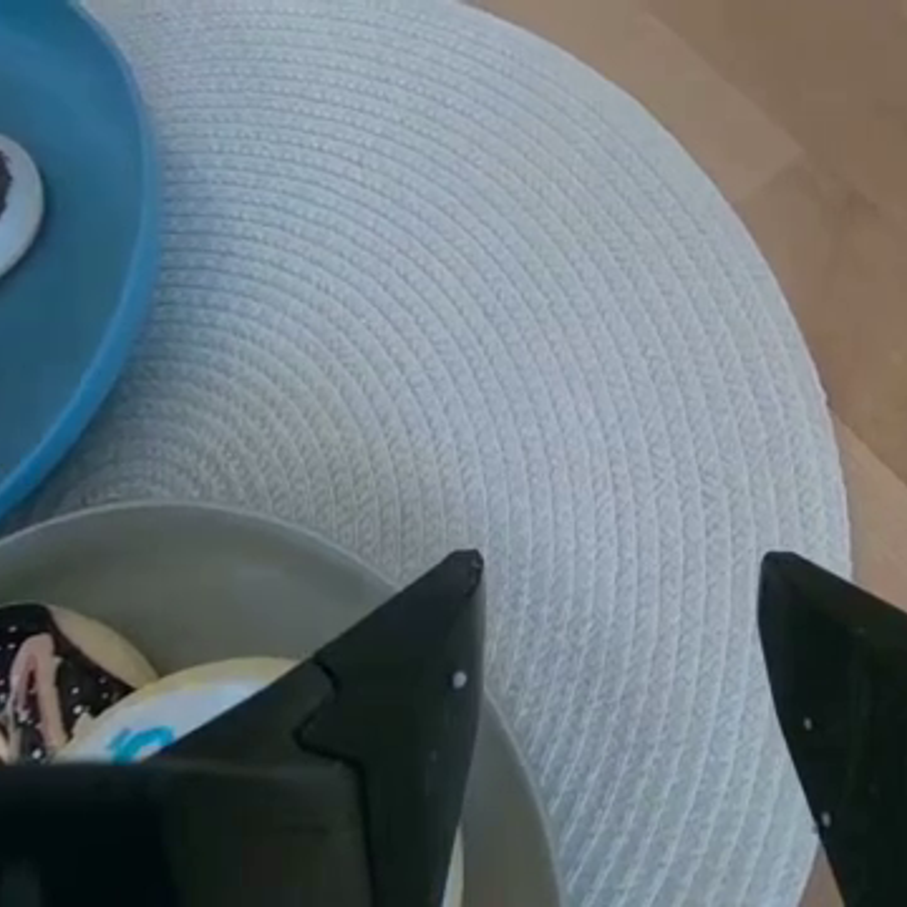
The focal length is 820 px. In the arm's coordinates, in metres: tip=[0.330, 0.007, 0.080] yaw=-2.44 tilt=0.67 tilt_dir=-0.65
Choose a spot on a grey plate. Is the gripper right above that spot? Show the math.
Grey plate: at (175, 585)
Spot straight below the gripper: (674, 638)
Offset right in the image ≈ -0.122 m
Offset up in the image ≈ 0.012 m
Image right, in the arm's axes = (cos(yaw), sin(yaw)) = (cos(-2.44), sin(-2.44)) = (-0.764, -0.645)
Image up, in the arm's axes = (-sin(yaw), cos(yaw)) = (0.645, -0.764)
Move = offset right × image right + offset up × image up = -0.122 × (-0.764, -0.645) + 0.012 × (0.645, -0.764) = (0.101, 0.070) m
Target = tip + move = (0.330, 0.007) + (0.101, 0.070) = (0.431, 0.077) m
Distance to move = √(0.101² + 0.070²) = 0.123 m
Lined up (within 0.02 m)? 0.123 ≥ 0.02, so no
